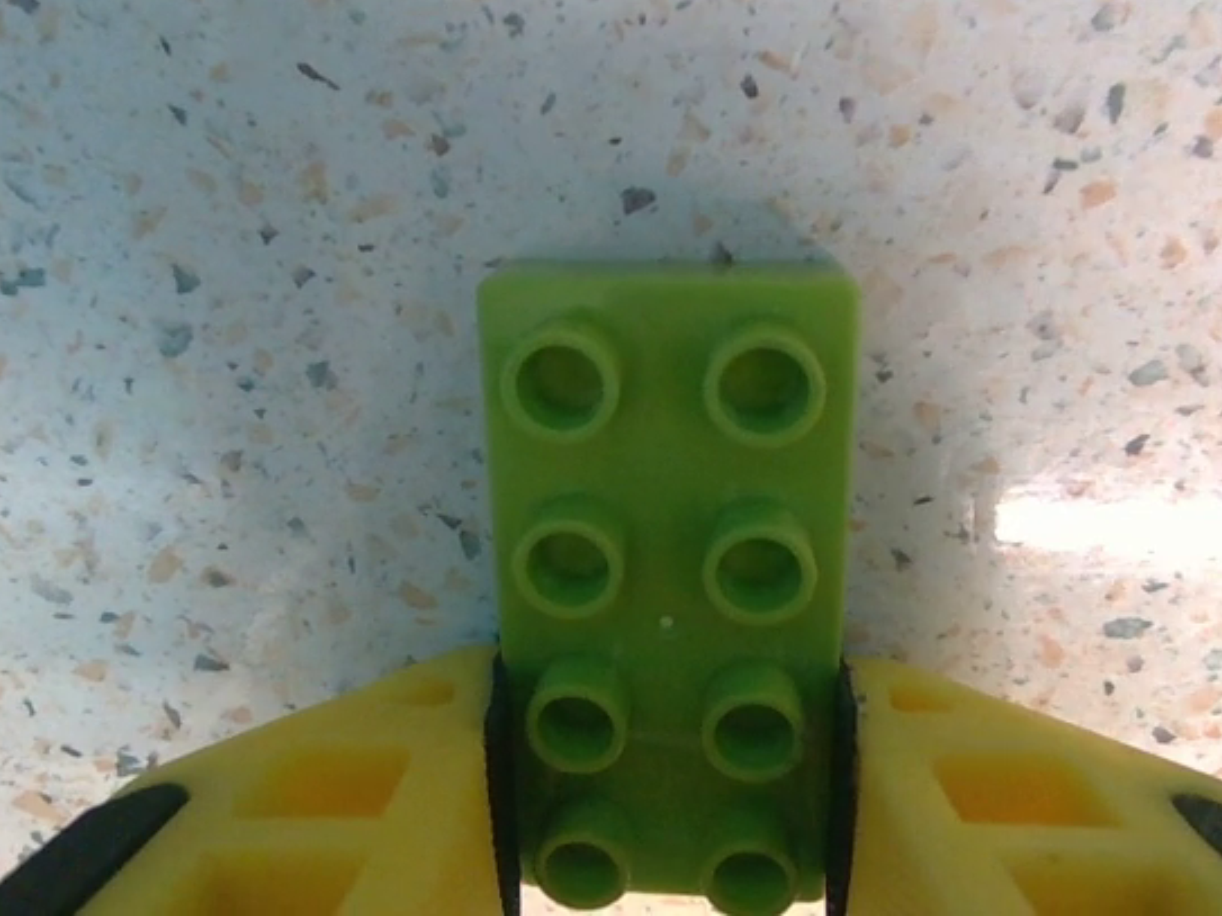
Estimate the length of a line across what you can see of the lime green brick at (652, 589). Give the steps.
Physical span ≈ 3.0 cm
Edge pixels: (500, 589), (842, 589)
Span in pixels = 842 − 500 = 342 px
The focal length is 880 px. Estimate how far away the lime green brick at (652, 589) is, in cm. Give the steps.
Depth = focal length × physical span ÷ span in pixels = 880 × 3.0 ÷ 342 = 7.7 cm
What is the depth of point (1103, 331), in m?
0.080
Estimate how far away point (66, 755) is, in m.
0.100
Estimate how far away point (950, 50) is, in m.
0.073
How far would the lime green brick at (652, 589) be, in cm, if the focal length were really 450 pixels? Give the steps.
Depth = focal length × physical span ÷ span in pixels = 450 × 3.0 ÷ 342 = 3.9 cm
